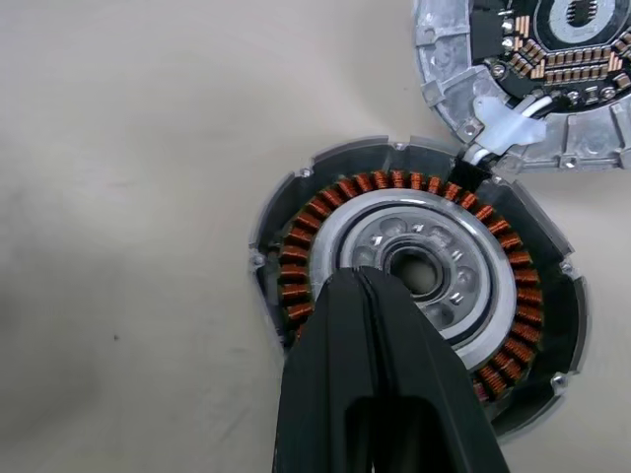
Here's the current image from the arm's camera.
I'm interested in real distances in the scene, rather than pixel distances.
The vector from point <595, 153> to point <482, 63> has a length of 1.7 inches.
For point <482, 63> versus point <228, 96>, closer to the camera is point <482, 63>.
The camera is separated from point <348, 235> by 4.5 inches.
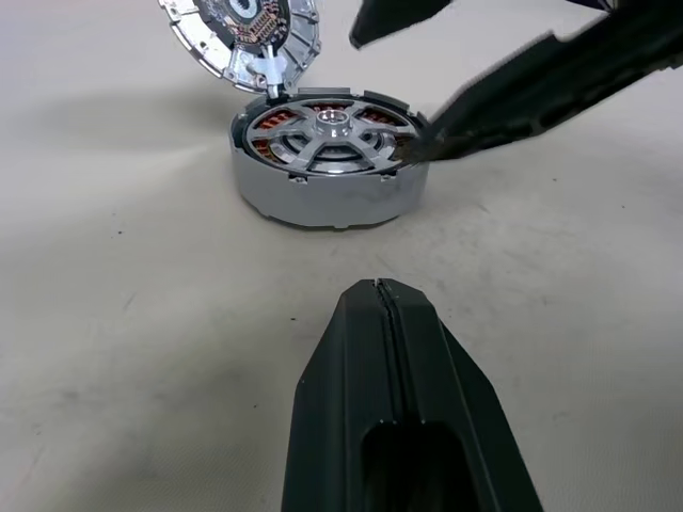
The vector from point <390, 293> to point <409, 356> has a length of 0.8 inches.
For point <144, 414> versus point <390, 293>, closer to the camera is point <390, 293>.
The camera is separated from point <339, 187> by 6.4 inches.
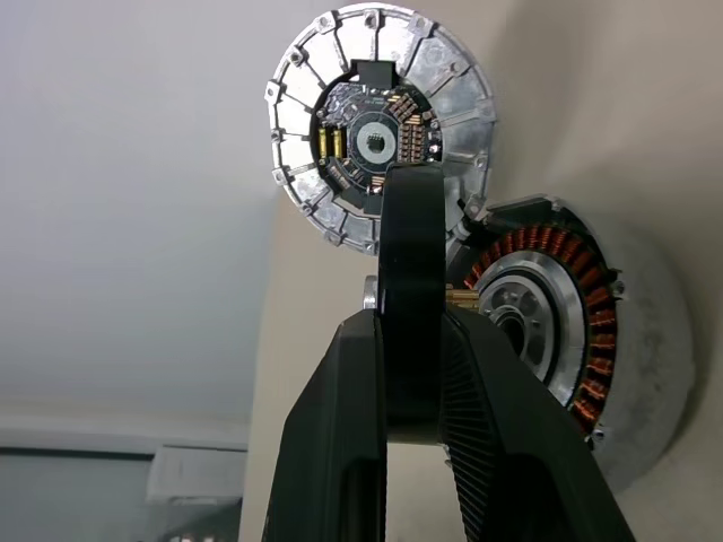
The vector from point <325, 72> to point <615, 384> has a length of 4.9 inches.
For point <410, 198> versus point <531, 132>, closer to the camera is point <410, 198>.
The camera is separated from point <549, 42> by 6.9 inches.
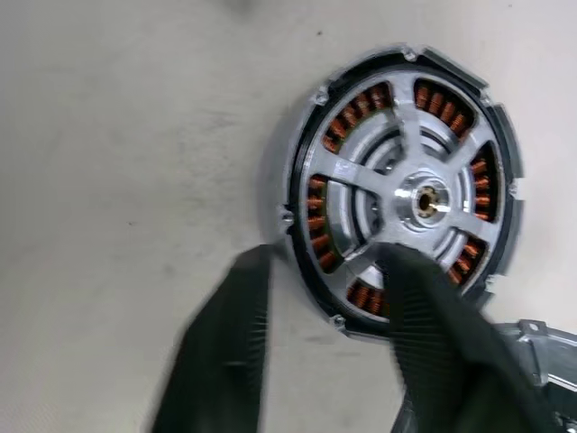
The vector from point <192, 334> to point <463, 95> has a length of 4.5 inches.
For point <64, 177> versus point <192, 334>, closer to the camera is point <192, 334>.
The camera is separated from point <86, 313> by 4.1 inches.
